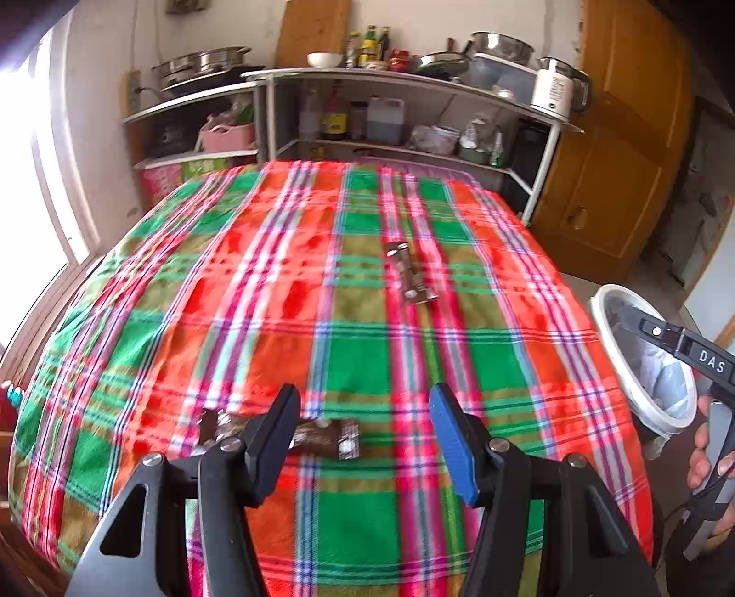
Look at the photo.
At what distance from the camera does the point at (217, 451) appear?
about 6.7 cm

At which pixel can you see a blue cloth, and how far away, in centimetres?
The camera can't see the blue cloth from here.

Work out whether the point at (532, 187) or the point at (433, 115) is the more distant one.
the point at (433, 115)

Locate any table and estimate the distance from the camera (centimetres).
(367, 348), 19.6 cm

